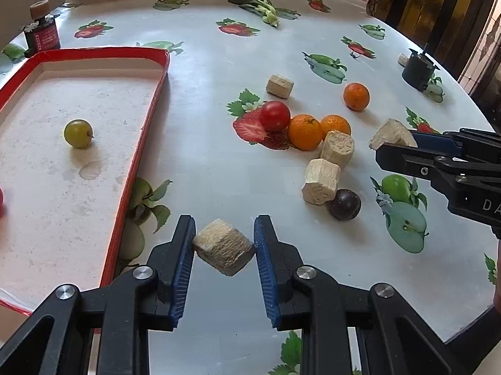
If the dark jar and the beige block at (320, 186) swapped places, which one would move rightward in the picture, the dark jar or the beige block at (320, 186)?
the dark jar
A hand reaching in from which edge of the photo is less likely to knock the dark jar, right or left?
right
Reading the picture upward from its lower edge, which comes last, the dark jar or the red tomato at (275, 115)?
the dark jar
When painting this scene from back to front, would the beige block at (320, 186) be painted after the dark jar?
yes
